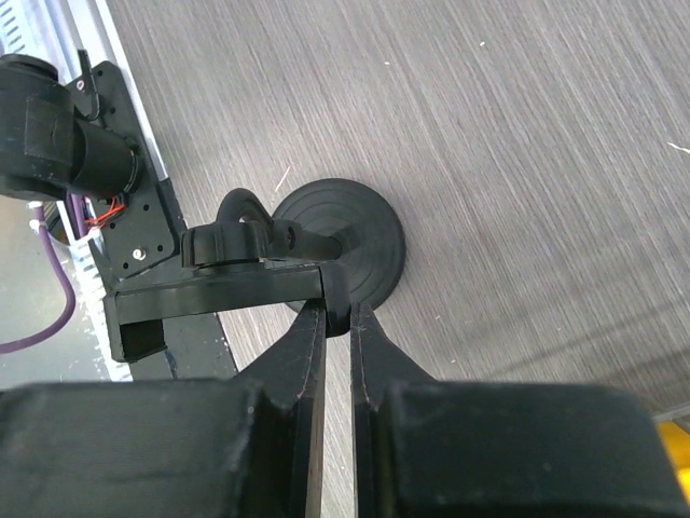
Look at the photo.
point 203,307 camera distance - 4.9 in.
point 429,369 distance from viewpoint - 12.7 in.
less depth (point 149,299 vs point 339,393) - Point 149,299.
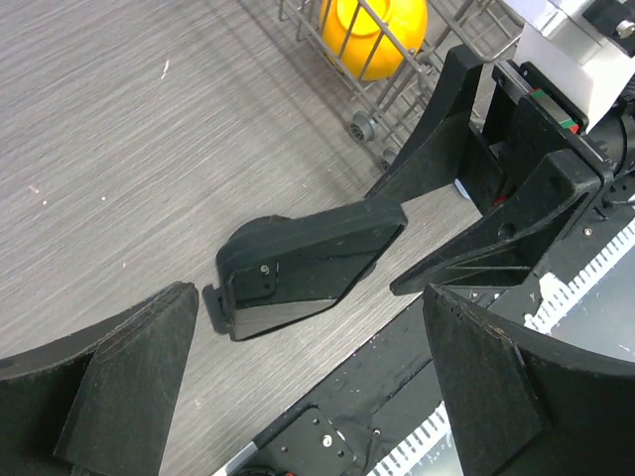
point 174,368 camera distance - 4.8 in.
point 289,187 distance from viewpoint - 17.0 in.
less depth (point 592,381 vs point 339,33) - Point 592,381.
